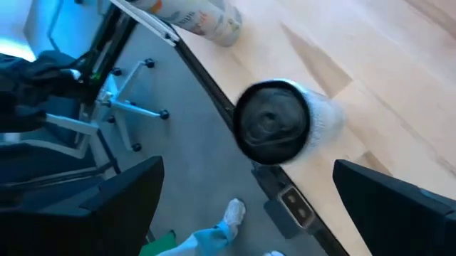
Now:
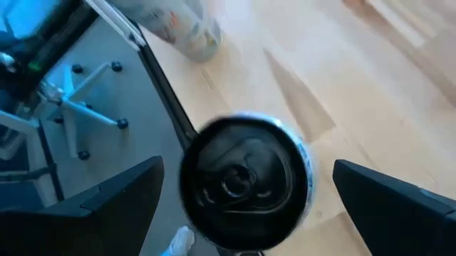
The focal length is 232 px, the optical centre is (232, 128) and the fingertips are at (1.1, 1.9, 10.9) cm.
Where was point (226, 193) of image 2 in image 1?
[262, 131]
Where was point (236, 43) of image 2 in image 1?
[255, 22]
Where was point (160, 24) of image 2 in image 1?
[193, 23]
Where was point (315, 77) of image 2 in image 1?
[328, 40]
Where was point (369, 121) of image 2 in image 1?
[381, 71]
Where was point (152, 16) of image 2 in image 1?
[187, 18]
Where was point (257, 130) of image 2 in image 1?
[277, 88]
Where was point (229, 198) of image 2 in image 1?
[264, 134]
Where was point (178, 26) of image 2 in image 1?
[207, 21]
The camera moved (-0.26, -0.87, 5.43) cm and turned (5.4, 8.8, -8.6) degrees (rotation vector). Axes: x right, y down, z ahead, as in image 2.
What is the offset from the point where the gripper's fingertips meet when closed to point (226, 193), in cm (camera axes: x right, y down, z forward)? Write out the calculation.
In image 1: (262, 131)
Lens distortion: small
Corrected for the turn = (262, 131) rotated by (-5.4, -8.8, 8.6) degrees = (224, 155)
Parallax in y = 155 − 193 = -38 px
Pixels from centre = 155 − 128 = 27 px
Depth = (focal length × move down − pixels from centre × move ahead) / parallax = (232 × (-0.87) − 27 × 5.43) / (-38) = (-201.84 − 146.61) / (-38) = -348.45 / (-38) = 9.2 cm
Right of the camera = (x − centre x) × depth / focal length = (226 − 232) × 9.2 / 232 = -0.2 cm
Down from the camera = (y − centre y) × depth / focal length = (193 − 128) × 9.2 / 232 = 2.6 cm
Offset = (right, down, depth) − fingertips = (-0.2, 2.6, 9.2) − (1.1, 1.9, 10.9) = (-1.3, 0.7, -1.7) cm
Between the fingers? yes
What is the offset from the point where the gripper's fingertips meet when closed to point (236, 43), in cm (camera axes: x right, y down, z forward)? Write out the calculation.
In image 1: (255, 22)
Lens distortion: small
Corrected for the turn = (255, 22) rotated by (-5.4, -8.8, 8.6) degrees = (233, 50)
Parallax in y = 50 − 43 = 7 px, too small to triangulate
Depth by eye ≈ 27.6 cm
Right of the camera ≈ 0.5 cm
Down from the camera ≈ -10.3 cm
Offset = (right, down, depth) − fingertips = (0.5, -10.3, 27.6) − (1.1, 1.9, 10.9) = (-0.6, -12.2, 16.7) cm
Between the fingers? no
